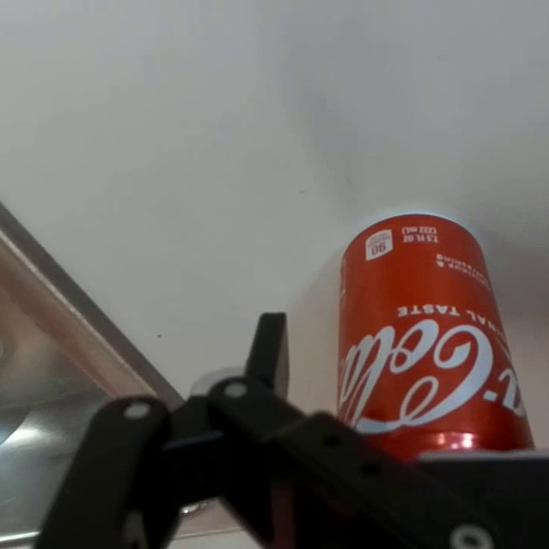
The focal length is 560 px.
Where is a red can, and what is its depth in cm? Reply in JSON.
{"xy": [427, 378], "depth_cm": 15.8}
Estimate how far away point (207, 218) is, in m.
0.216
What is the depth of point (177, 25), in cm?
16.5
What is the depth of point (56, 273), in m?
0.238
